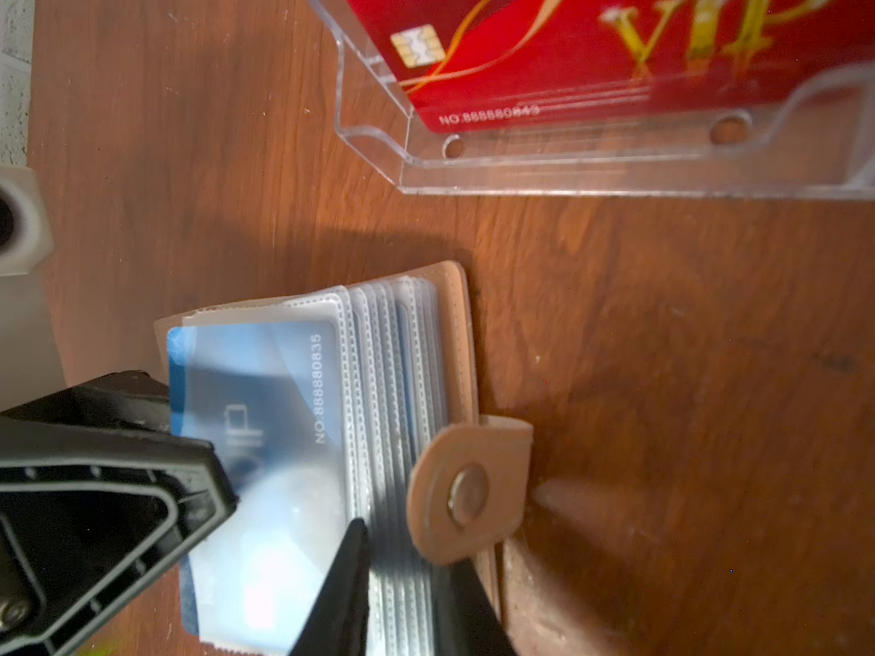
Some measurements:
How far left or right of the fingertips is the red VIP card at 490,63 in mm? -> right 18
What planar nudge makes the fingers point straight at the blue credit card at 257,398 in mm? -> left 43, up 22
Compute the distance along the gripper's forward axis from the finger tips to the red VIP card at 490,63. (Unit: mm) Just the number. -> 32
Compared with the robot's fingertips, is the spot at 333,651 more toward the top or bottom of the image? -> Bottom
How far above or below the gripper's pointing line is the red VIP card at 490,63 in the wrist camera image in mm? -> up 99
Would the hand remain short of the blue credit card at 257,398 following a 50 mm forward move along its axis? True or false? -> False
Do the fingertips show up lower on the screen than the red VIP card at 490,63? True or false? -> True
